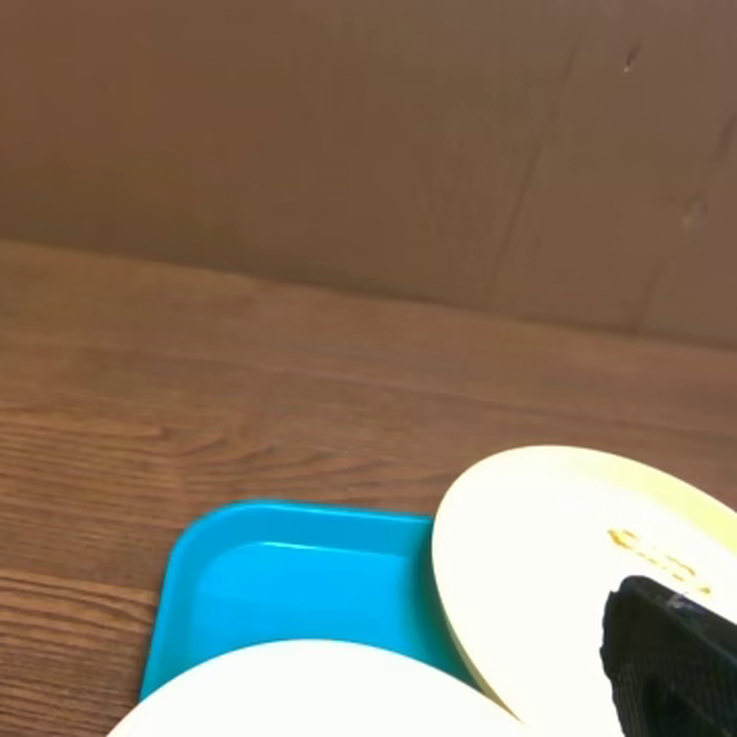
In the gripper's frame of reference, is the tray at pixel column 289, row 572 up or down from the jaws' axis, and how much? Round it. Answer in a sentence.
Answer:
In gripper coordinates, the vertical correction needed to align with the tray at pixel column 289, row 572 is 6 inches down.
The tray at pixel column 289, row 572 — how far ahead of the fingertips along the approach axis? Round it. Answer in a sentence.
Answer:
In the gripper's forward direction, the gap from the tips to the tray at pixel column 289, row 572 measures 7 inches.
